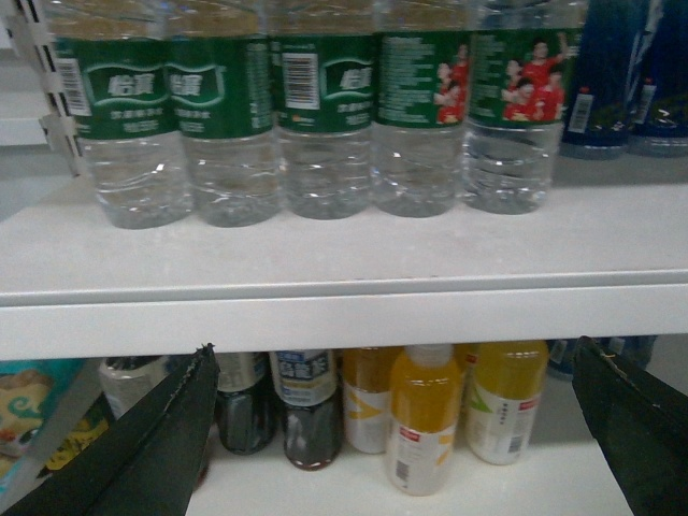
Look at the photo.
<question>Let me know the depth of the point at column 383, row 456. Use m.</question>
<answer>0.475</answer>
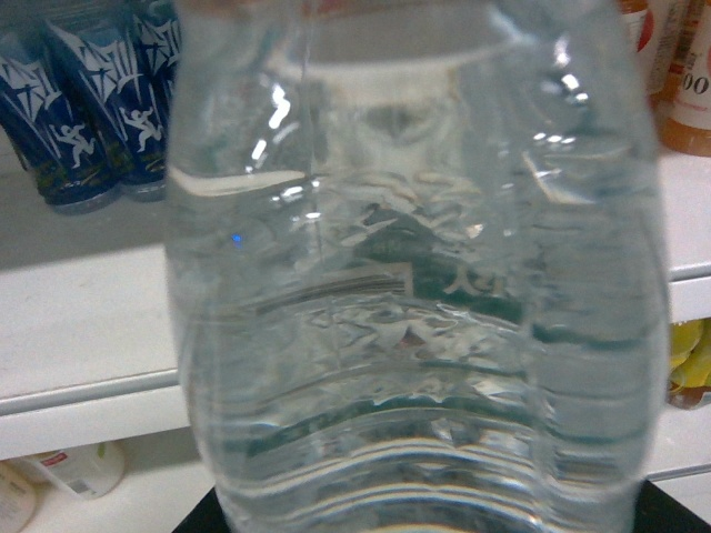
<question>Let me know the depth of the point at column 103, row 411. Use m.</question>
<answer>0.267</answer>
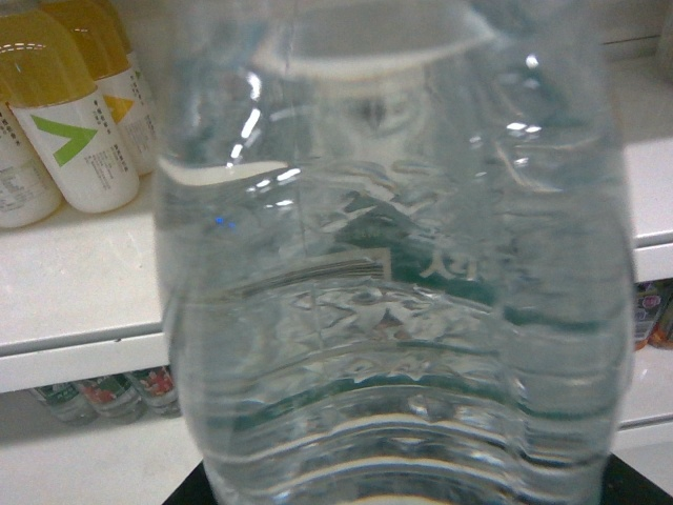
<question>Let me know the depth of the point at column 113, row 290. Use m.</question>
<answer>0.313</answer>
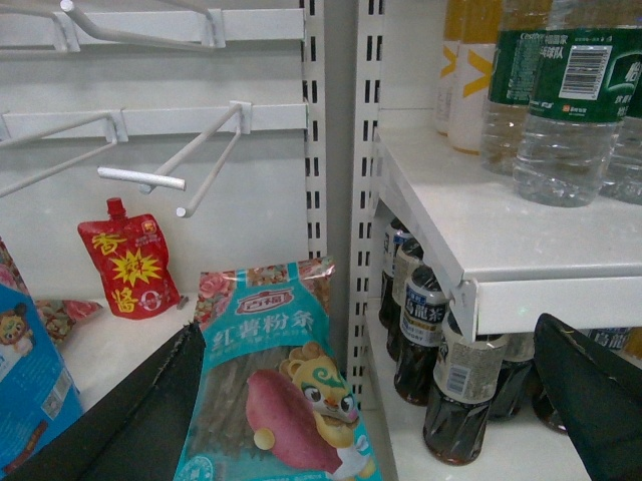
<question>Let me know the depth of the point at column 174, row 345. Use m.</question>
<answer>0.087</answer>
